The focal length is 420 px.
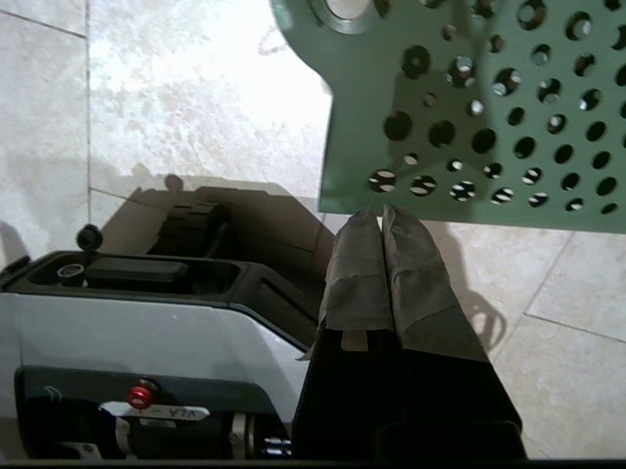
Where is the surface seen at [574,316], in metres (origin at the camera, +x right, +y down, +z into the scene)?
(0.405, 0.127, 0.620)

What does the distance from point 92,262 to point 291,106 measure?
0.982 ft

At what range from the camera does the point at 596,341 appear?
0.632m

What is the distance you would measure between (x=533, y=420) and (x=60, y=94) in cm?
91.6

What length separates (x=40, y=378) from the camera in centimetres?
46.9

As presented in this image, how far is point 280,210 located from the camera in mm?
624

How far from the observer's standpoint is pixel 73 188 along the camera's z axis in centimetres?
66.7

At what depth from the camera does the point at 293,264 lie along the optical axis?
2.176ft

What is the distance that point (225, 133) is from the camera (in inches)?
23.07

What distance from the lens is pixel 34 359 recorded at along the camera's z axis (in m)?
0.448

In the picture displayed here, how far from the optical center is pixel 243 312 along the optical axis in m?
0.383

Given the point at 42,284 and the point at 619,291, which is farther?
the point at 619,291

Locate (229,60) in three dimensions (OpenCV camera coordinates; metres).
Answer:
(-0.105, -0.221, 0.544)

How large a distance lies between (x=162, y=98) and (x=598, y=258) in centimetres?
65.0

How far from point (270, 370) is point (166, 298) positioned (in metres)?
0.119

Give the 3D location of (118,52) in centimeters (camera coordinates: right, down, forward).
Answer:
(-25.1, -23.5, 56.2)

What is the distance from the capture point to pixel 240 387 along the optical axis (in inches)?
16.94

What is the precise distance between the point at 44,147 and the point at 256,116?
1.067ft

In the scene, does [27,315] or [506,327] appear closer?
[27,315]

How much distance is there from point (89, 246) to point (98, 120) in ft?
0.741

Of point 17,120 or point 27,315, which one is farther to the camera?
point 17,120
